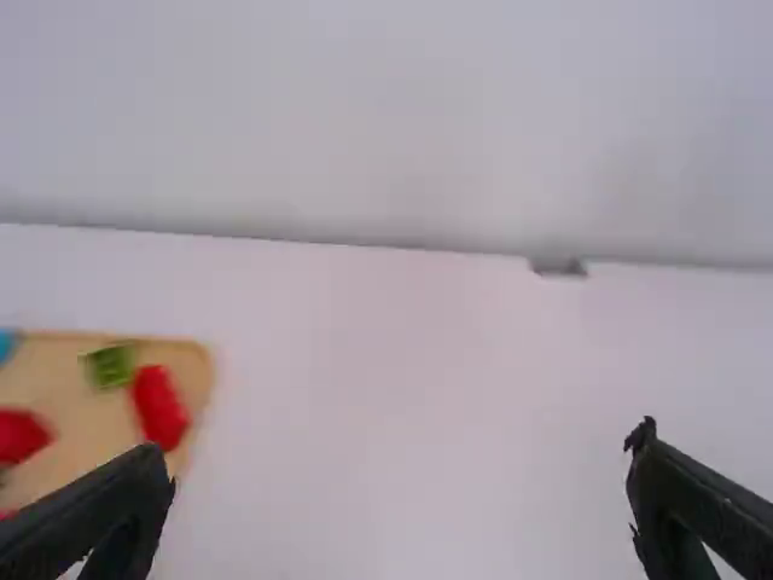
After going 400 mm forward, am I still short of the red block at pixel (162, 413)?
no
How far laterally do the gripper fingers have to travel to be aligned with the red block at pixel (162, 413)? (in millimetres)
177 mm left
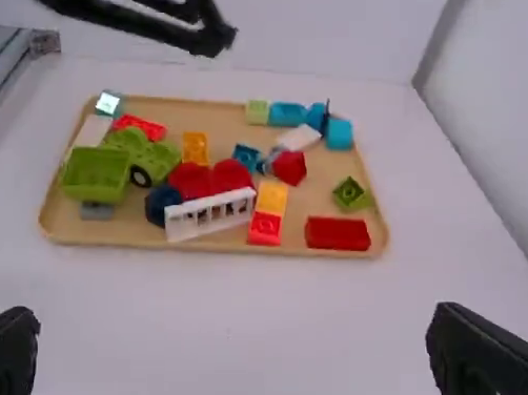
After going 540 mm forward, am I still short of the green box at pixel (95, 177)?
no
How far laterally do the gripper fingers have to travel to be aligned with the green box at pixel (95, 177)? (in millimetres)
154 mm left
